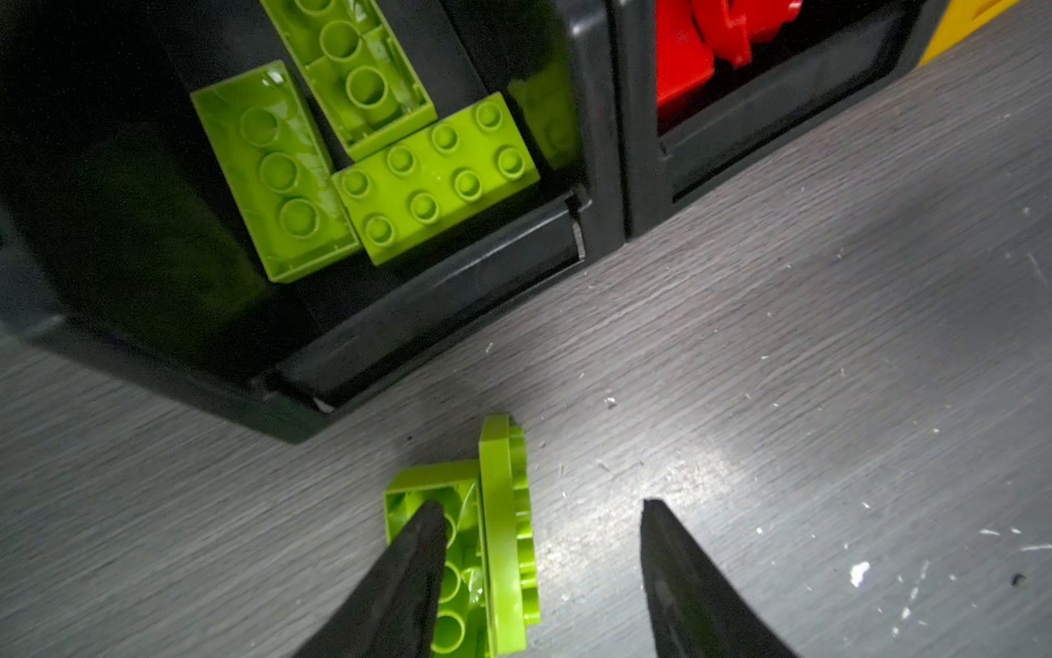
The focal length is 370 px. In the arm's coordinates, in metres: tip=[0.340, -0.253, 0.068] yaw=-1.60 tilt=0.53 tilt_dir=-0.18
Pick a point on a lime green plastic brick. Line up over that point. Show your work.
Lime green plastic brick: pixel (257, 122)
Where the gripper would land: (529, 486)
Gap right in the picture ~ -0.092 m
Gap up in the picture ~ 0.114 m
Picture right, in the arm's axes = (cos(yaw), sin(yaw)) = (cos(-1.60), sin(-1.60)) = (-0.029, -1.000)
Picture up, in the arm's axes = (-sin(yaw), cos(yaw)) = (1.000, -0.029)
Move = gap right * picture right + gap up * picture up = -0.092 * (-0.029, -1.000) + 0.114 * (1.000, -0.029) = (0.117, 0.089) m
New position = tip + move = (0.340, -0.253) + (0.117, 0.089) = (0.457, -0.164) m
Distance to move = sqrt(0.117**2 + 0.089**2) = 0.147 m
Lined up to begin with (within 0.02 m)? 0.147 >= 0.02, so no
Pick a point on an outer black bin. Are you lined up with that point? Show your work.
Outer black bin: pixel (137, 286)
Where the gripper would land: (529, 486)
Gap right in the picture ~ -0.091 m
Gap up in the picture ~ 0.056 m
Picture right, in the arm's axes = (cos(yaw), sin(yaw)) = (cos(-1.60), sin(-1.60)) = (-0.029, -1.000)
Picture up, in the arm's axes = (-sin(yaw), cos(yaw)) = (1.000, -0.029)
Move = gap right * picture right + gap up * picture up = -0.091 * (-0.029, -1.000) + 0.056 * (1.000, -0.029) = (0.059, 0.089) m
New position = tip + move = (0.340, -0.253) + (0.059, 0.089) = (0.399, -0.164) m
Distance to move = sqrt(0.059**2 + 0.089**2) = 0.107 m
Lined up (within 0.02 m)? 0.107 >= 0.02, so no
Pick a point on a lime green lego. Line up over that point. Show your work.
Lime green lego: pixel (462, 165)
Where the gripper would land: (529, 486)
Gap right in the picture ~ -0.023 m
Gap up in the picture ~ 0.099 m
Picture right, in the arm's axes = (cos(yaw), sin(yaw)) = (cos(-1.60), sin(-1.60)) = (-0.029, -1.000)
Picture up, in the arm's axes = (-sin(yaw), cos(yaw)) = (1.000, -0.029)
Move = gap right * picture right + gap up * picture up = -0.023 * (-0.029, -1.000) + 0.099 * (1.000, -0.029) = (0.100, 0.020) m
New position = tip + move = (0.340, -0.253) + (0.100, 0.020) = (0.440, -0.233) m
Distance to move = sqrt(0.100**2 + 0.020**2) = 0.102 m
Lined up to begin with (within 0.02 m)? 0.102 >= 0.02, so no
